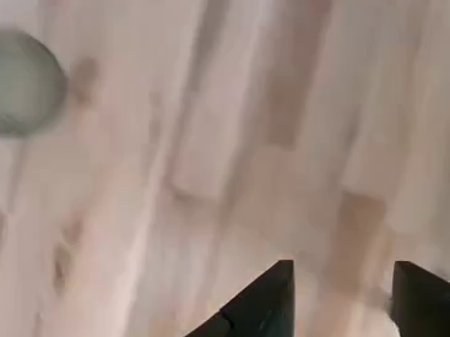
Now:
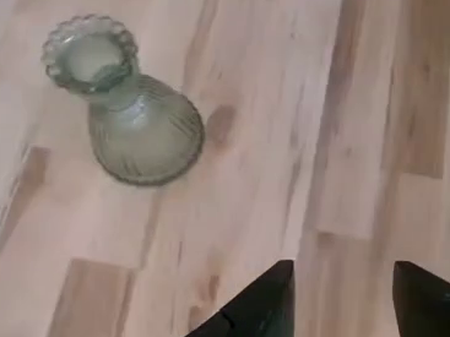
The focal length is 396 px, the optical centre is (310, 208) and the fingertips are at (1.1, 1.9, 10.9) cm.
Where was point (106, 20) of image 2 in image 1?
out of view
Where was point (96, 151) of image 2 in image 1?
out of view
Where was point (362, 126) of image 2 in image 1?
[225, 90]
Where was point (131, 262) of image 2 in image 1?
[0, 207]
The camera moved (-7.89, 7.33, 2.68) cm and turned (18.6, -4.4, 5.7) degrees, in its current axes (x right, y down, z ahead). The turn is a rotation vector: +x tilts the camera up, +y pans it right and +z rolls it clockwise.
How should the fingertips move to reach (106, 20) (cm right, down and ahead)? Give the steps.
Same point in image 1: out of view, so can't triangulate
Depth by eye ≈ 17.6 cm
Right of the camera ≈ -9.2 cm
Down from the camera ≈ -8.5 cm
Offset = (right, down, depth) - fingertips = (-9.2, -8.5, 17.6) - (1.1, 1.9, 10.9) = (-10.3, -10.4, 6.7) cm
Would closing now pinch that exact spot? no
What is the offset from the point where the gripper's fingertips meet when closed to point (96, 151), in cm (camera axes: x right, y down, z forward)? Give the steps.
Same point in image 1: out of view, so can't triangulate
Depth by eye ≈ 23.4 cm
Right of the camera ≈ -12.8 cm
Down from the camera ≈ -3.4 cm
Offset = (right, down, depth) - fingertips = (-12.8, -3.4, 23.4) - (1.1, 1.9, 10.9) = (-13.9, -5.3, 12.5) cm
Would closing now pinch that exact spot? no
